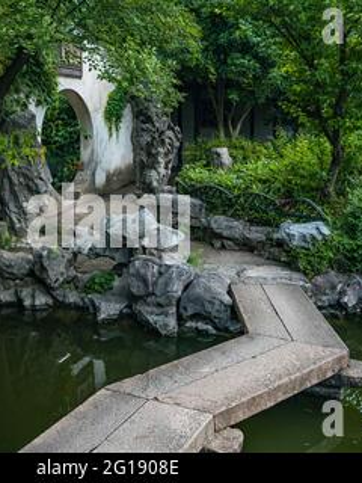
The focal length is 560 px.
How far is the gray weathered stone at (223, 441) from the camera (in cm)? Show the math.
Edges: (203, 447), (243, 447)
Physical span ≈ 29.8 cm
Span in the image = 243 − 203 = 40 px
Distance from the camera = focal length × physical span / span in the image = 560 × 29.8 / 40 = 417.2 cm
